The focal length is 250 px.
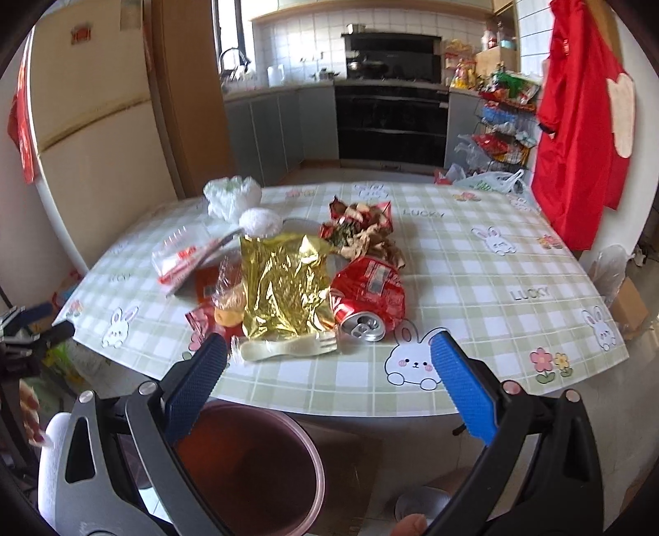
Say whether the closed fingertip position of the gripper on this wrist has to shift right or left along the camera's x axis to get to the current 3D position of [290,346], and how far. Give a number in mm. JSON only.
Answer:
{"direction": "left", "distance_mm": 46}

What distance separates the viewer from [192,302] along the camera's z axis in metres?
0.362

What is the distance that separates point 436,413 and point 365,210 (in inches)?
13.04

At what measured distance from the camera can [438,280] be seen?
365 mm

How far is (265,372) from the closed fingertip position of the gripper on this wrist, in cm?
18.3

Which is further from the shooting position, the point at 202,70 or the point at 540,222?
the point at 202,70

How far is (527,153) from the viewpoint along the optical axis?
1.048 metres

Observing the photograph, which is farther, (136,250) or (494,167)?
(494,167)

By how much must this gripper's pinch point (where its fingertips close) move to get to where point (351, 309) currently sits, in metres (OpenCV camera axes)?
(0.022, 0.012, 0.142)

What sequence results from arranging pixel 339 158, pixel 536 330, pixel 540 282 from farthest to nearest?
pixel 339 158 > pixel 540 282 > pixel 536 330

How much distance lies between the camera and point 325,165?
84.62 inches

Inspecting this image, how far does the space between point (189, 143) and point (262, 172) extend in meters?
0.766

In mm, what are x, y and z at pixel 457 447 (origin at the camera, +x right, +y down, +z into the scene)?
(367, 526, 521)

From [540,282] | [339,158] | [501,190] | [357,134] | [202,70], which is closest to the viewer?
[540,282]

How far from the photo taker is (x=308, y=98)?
5.819 ft

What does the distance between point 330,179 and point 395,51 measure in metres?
1.403

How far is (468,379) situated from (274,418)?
0.354 meters

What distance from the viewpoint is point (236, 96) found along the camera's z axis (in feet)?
3.558

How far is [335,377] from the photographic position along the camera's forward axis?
263 millimetres

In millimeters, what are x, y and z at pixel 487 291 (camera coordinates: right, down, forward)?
(243, 42, 336)

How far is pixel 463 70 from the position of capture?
1347 mm

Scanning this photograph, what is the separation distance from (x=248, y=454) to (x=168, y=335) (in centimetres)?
30.5

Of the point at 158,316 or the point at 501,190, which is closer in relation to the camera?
the point at 158,316

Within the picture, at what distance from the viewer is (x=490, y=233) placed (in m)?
0.452

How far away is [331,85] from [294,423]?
2139mm

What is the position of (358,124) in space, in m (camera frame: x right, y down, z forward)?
(0.237, -1.143, 1.847)

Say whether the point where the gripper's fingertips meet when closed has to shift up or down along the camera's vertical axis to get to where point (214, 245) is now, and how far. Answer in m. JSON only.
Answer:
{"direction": "up", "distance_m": 0.066}
